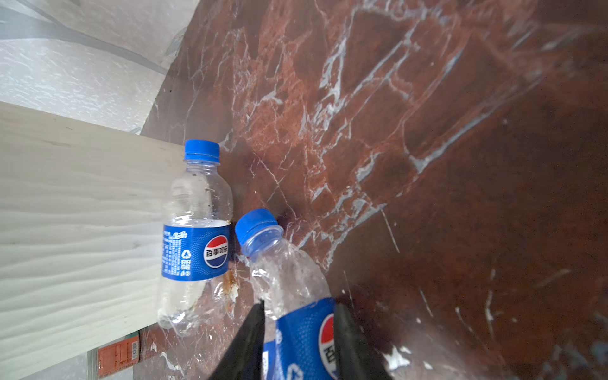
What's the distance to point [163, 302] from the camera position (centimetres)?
18.7cm

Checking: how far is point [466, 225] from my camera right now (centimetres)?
8.9cm

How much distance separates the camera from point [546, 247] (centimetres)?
7.4cm

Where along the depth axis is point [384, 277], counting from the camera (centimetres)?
11.1cm

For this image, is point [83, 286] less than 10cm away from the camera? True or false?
false

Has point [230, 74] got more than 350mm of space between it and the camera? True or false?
false

